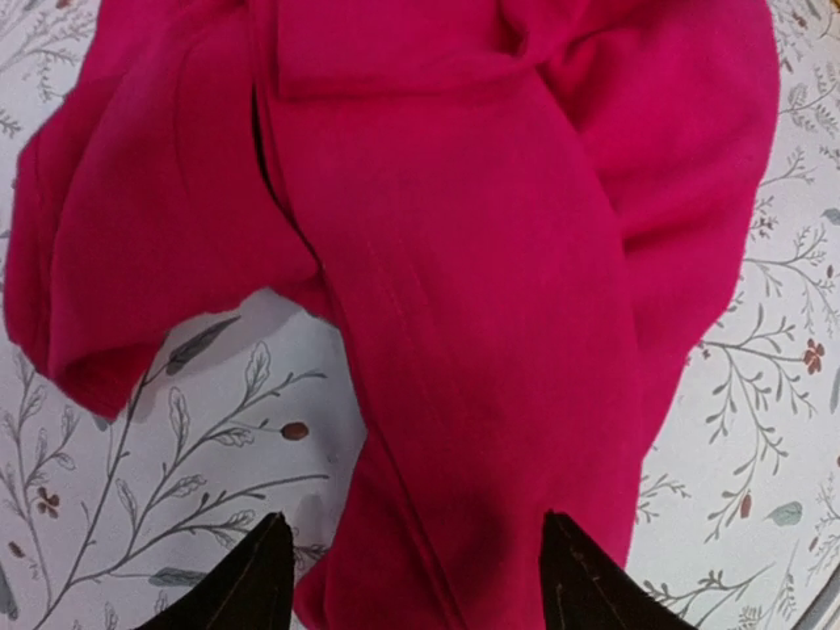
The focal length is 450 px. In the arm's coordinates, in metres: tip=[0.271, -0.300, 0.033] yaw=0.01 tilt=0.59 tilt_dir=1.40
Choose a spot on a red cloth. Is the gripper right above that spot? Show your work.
Red cloth: pixel (517, 180)
Spot straight below the gripper: (411, 517)
Gap right in the image ≈ 0.025 m
Gap up in the image ≈ 0.086 m
Image right, in the arm's axes = (cos(yaw), sin(yaw)) = (cos(0.01), sin(0.01)) = (1.000, 0.010)
Image up, in the arm's axes = (-sin(yaw), cos(yaw)) = (-0.010, 1.000)
Move = gap right × image right + gap up × image up = 0.025 × (1.000, 0.010) + 0.086 × (-0.010, 1.000) = (0.024, 0.086) m
Goal = tip + move = (0.271, -0.300) + (0.024, 0.086) = (0.295, -0.214) m
Length of the move = √(0.024² + 0.086²) = 0.089 m
Lined up (within 0.02 m)? 0.089 ≥ 0.02, so no
